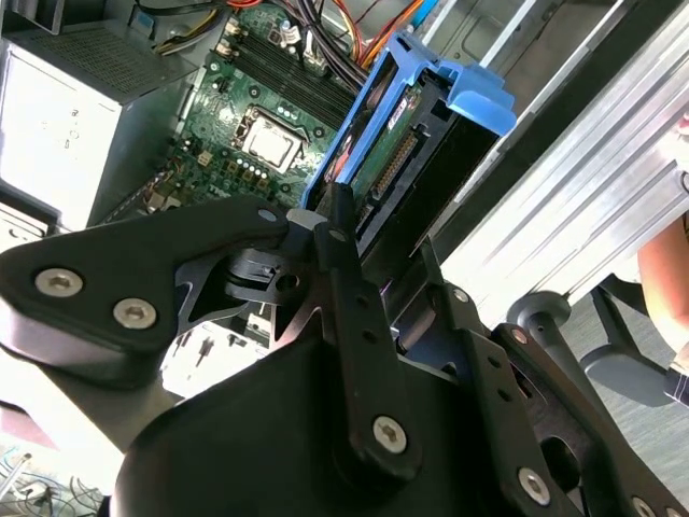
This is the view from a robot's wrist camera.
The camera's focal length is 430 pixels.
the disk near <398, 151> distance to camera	13 cm
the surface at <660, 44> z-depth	39 cm
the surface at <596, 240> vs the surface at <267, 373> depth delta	43 cm
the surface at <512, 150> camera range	28 cm
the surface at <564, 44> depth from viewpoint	31 cm
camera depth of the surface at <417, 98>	13 cm
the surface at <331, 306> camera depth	9 cm
